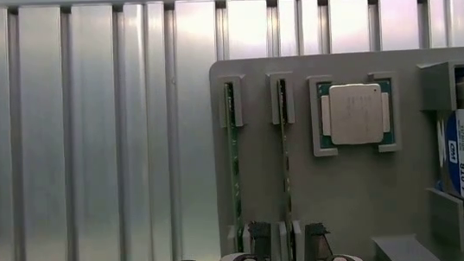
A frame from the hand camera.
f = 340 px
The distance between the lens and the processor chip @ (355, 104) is 24 centimetres.
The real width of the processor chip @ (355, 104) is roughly 4 centimetres.
